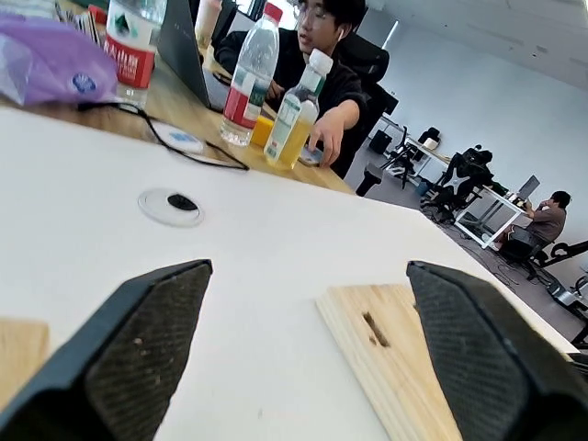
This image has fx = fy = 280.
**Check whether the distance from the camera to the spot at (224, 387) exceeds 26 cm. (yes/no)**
No

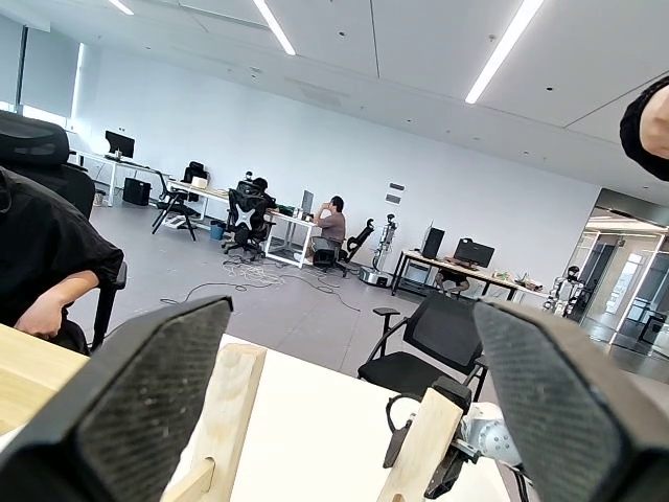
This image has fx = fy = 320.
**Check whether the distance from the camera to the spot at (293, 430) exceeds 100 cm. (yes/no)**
No

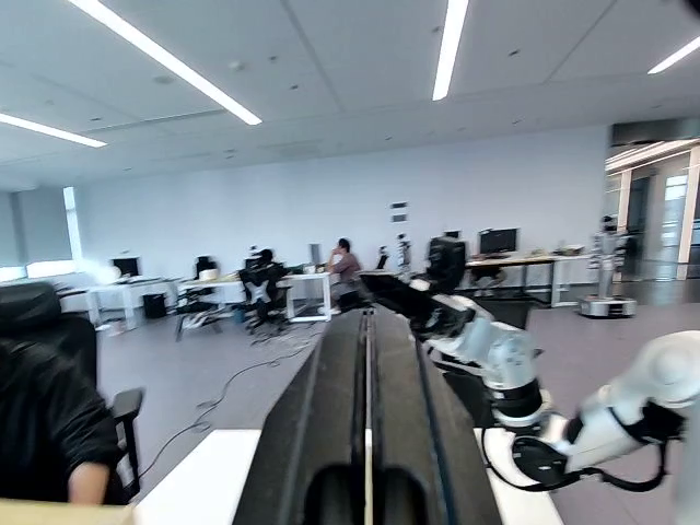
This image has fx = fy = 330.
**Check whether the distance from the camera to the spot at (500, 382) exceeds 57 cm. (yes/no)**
No

